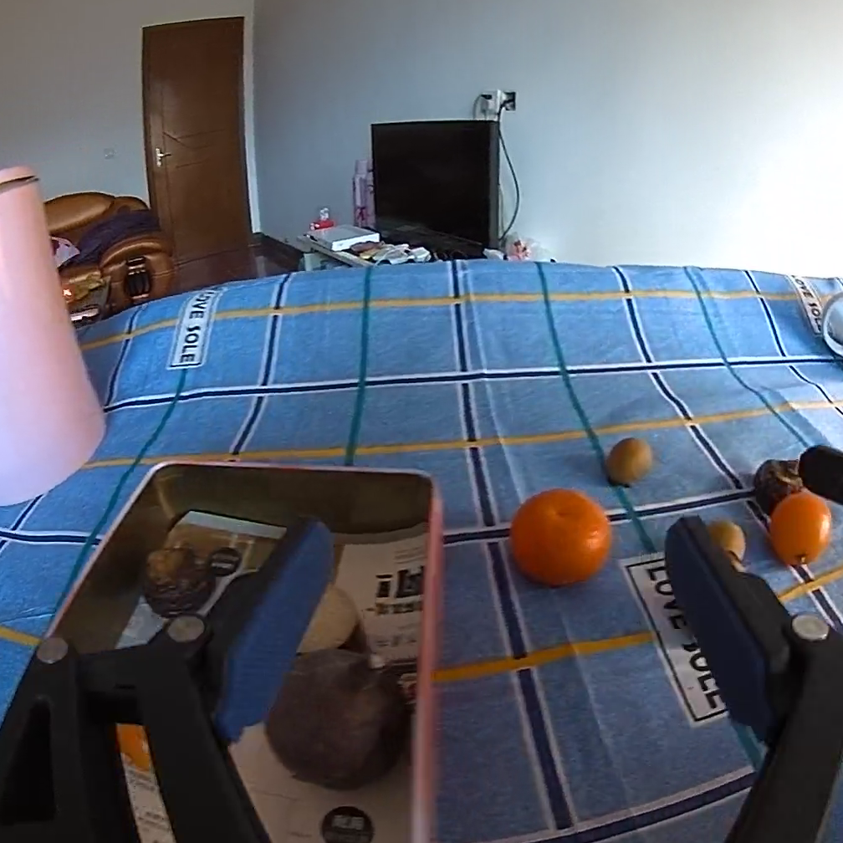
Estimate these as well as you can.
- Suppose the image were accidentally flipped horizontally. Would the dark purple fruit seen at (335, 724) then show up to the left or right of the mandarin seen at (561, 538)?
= right
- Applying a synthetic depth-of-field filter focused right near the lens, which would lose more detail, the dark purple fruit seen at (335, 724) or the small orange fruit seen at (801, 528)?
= the small orange fruit
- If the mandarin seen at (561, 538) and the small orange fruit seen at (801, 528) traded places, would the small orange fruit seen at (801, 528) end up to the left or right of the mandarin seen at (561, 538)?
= left
